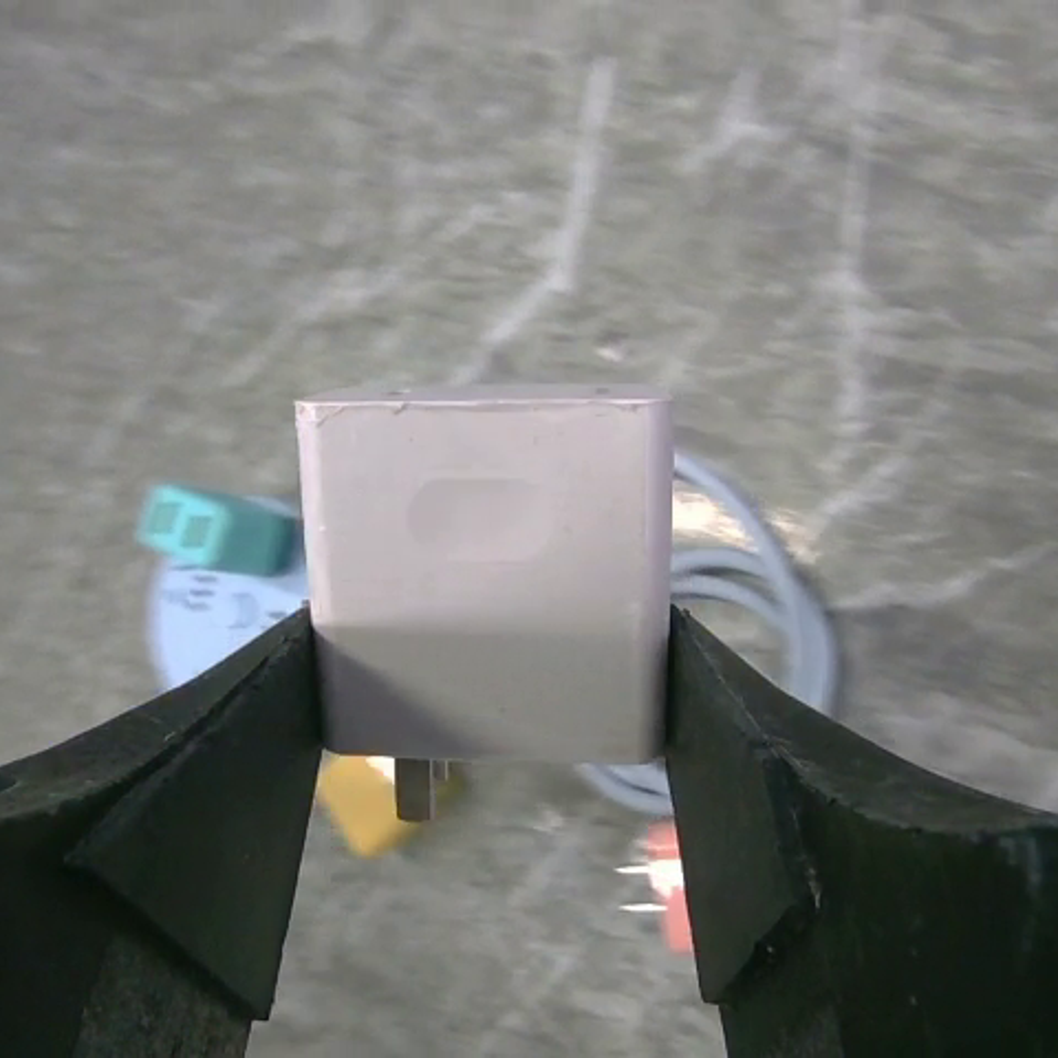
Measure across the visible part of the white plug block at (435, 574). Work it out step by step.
Physical size ≈ 5.3 cm
Endpoints: (309, 574), (668, 574)
Apparent size = 668 − 309 = 359 px
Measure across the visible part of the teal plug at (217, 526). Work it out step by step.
Physical size ≈ 2.7 cm
Endpoints: (209, 566), (224, 495)
Apparent size = √((224 − 209)² + (566 − 495)²) = 73 px
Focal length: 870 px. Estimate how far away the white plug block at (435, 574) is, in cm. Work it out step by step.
Distance from the camera = focal length × physical size ÷ apparent size = 870 × 5.3 ÷ 359 = 12.8 cm
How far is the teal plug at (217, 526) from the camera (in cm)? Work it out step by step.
Distance from the camera = focal length × physical size ÷ apparent size = 870 × 2.7 ÷ 73 = 32.2 cm
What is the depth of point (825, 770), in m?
0.081
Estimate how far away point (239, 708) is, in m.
0.101
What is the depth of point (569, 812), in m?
0.327
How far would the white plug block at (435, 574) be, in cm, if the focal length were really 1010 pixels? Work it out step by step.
Distance from the camera = focal length × physical size ÷ apparent size = 1010 × 5.3 ÷ 359 = 14.9 cm
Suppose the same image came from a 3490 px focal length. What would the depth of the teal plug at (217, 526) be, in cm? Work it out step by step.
Distance from the camera = focal length × physical size ÷ apparent size = 3490 × 2.7 ÷ 73 = 129.1 cm
